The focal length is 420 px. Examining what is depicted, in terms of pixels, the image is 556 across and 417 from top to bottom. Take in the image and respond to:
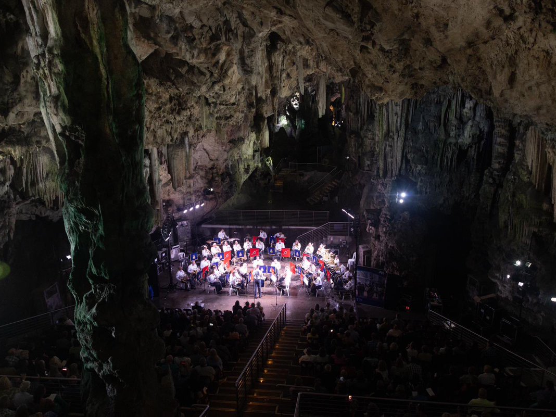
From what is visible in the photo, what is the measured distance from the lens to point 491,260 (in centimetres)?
1400

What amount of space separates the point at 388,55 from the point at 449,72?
129cm

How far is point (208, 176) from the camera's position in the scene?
67.7ft

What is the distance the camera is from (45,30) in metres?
4.94

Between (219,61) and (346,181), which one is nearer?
(219,61)

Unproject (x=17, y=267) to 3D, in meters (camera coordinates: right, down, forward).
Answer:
(-8.19, 1.87, 13.06)

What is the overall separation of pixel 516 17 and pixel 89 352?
289 inches

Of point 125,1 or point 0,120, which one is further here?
point 0,120

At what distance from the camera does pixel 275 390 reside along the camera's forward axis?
7.53 meters

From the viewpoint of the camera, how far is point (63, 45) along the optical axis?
4.76 metres

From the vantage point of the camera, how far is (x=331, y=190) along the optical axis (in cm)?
2374

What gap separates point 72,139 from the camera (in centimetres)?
501

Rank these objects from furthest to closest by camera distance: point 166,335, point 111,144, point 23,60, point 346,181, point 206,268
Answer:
point 346,181 > point 206,268 > point 166,335 > point 23,60 > point 111,144

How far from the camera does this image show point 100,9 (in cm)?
493

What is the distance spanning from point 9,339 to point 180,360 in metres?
5.86

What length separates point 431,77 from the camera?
29.9 ft

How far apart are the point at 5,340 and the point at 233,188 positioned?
12613mm

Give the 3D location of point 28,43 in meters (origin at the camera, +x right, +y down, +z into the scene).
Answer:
(-3.20, -2.12, 5.34)

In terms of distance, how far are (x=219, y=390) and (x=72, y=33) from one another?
6041 mm

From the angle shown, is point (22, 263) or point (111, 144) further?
point (22, 263)

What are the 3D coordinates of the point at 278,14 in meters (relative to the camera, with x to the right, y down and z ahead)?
(0.02, -4.05, 8.71)

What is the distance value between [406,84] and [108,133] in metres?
6.90

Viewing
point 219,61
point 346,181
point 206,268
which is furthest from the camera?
point 346,181
